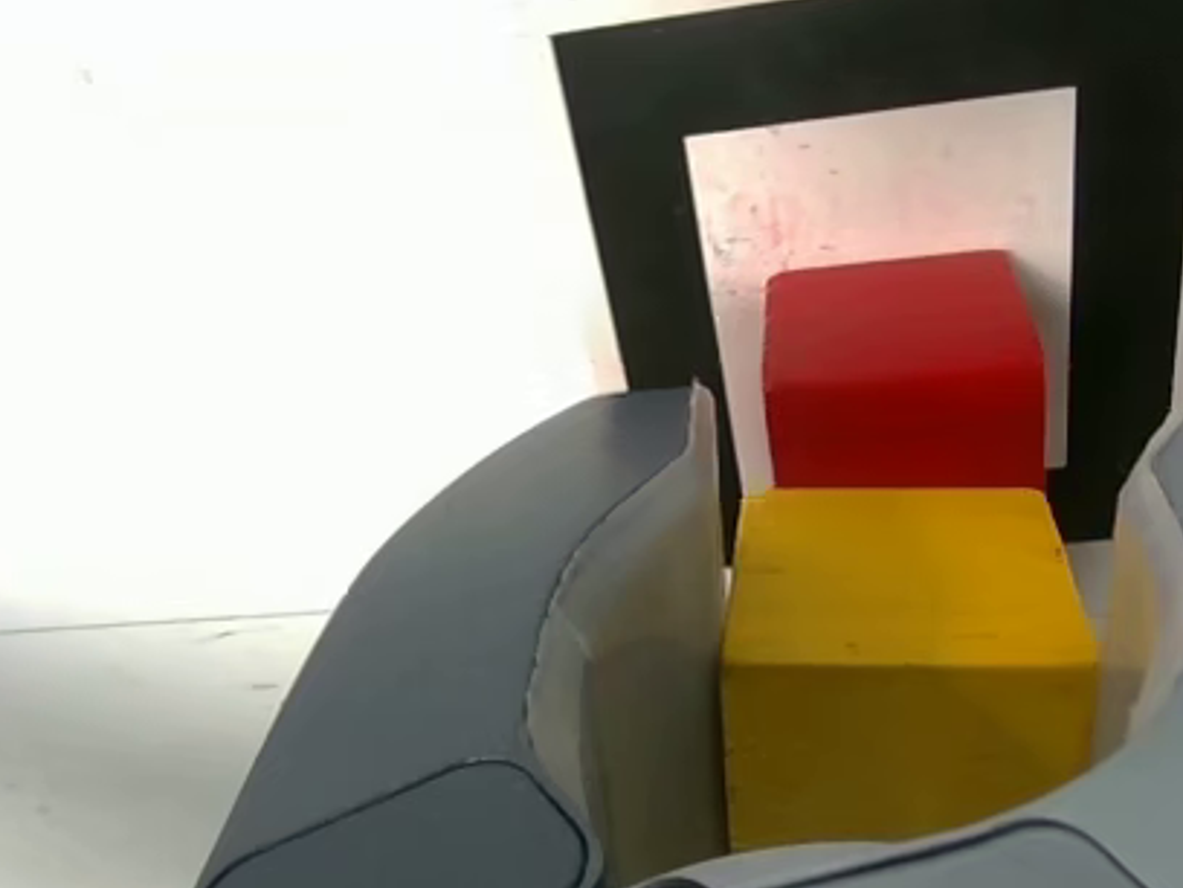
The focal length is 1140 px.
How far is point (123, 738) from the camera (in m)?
0.28
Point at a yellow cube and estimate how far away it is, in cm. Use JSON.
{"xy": [908, 666], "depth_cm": 11.7}
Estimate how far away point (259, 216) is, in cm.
19.4
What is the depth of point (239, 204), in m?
0.19
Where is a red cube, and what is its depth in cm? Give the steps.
Position in the image: (897, 367)
Edges: (764, 370), (1045, 370)
Size in pixels = 1045 − 764 = 281 px
Real size ≈ 4.0 cm
Depth = focal length × real size / size in pixels = 1140 × 4.0 / 281 = 16.2 cm
